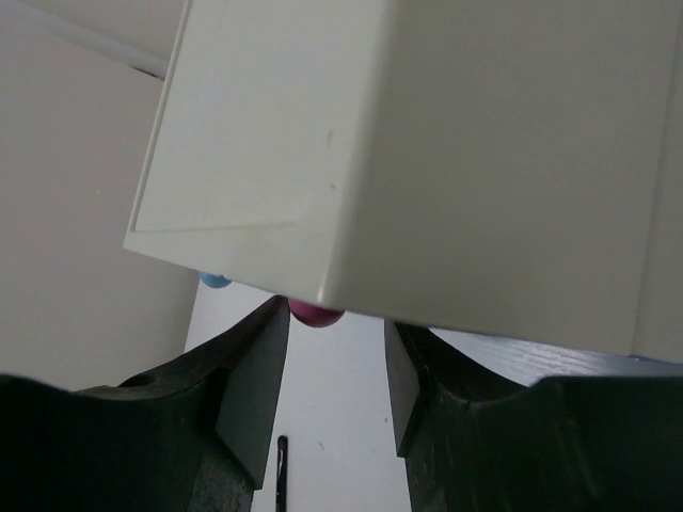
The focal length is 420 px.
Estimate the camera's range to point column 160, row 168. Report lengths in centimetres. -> 20.6 cm
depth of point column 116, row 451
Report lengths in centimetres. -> 4.8 cm
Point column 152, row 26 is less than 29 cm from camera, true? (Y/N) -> N
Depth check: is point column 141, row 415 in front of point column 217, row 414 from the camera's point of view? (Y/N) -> Y
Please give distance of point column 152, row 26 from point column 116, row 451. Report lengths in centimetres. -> 71.4 cm
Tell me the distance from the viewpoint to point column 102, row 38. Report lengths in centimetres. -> 65.8 cm
